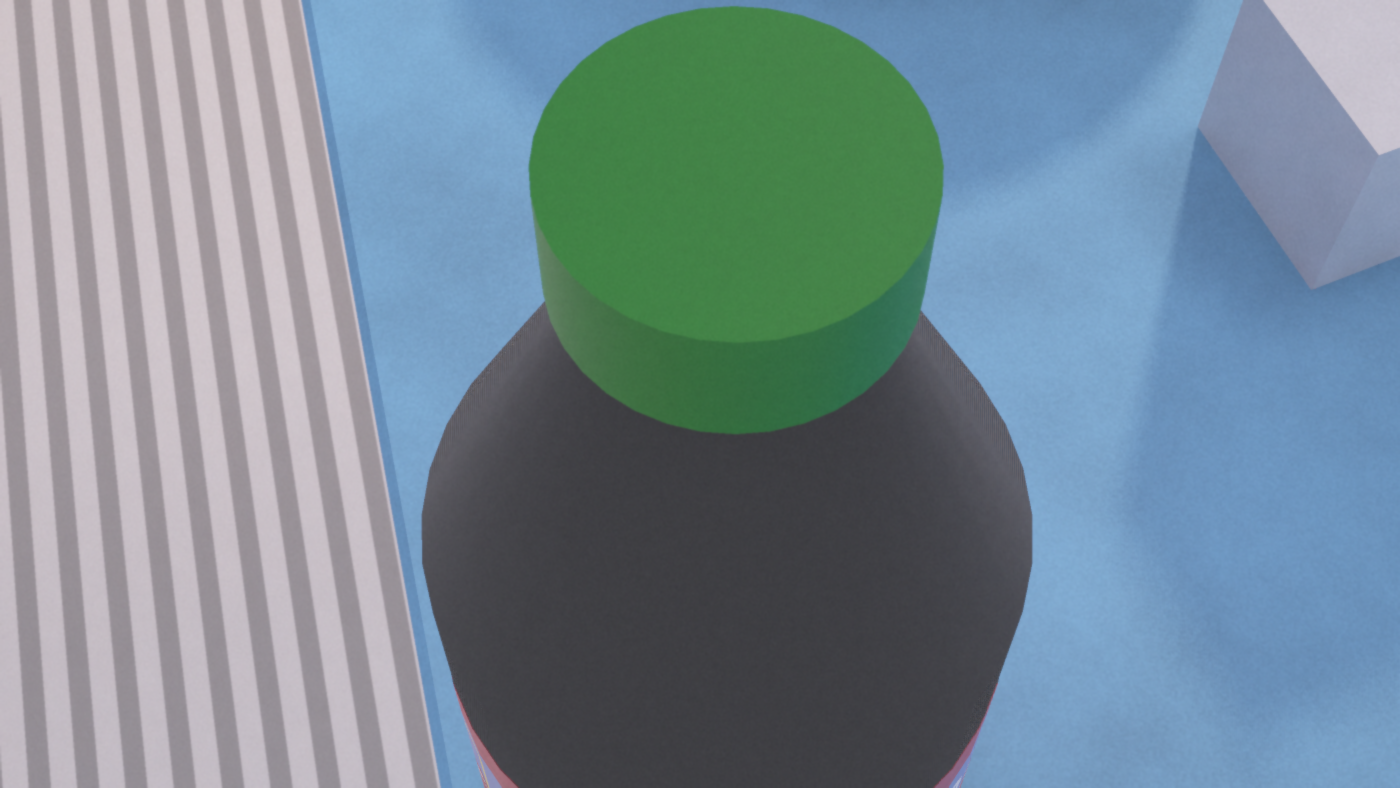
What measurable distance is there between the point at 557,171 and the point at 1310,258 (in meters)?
0.247

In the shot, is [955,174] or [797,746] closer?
[797,746]

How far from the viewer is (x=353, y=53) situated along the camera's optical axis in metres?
0.386

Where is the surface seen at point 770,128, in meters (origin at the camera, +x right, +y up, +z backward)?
(0.005, 0.019, -0.141)

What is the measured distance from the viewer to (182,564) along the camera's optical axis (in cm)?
108.3

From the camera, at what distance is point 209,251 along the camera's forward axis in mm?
1188

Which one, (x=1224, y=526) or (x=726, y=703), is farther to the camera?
(x=1224, y=526)

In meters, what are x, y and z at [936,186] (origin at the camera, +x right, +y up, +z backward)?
(0.017, 0.015, -0.139)

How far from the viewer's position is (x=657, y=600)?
0.160 metres

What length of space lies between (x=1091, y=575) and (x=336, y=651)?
783 mm

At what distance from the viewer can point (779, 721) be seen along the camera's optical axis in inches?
6.61

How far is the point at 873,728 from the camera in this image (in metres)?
0.172

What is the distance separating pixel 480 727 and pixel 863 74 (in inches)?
3.22

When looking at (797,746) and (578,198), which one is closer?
(578,198)

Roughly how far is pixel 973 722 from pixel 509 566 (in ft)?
0.167

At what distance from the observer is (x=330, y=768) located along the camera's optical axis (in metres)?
1.024

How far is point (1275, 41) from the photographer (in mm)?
340
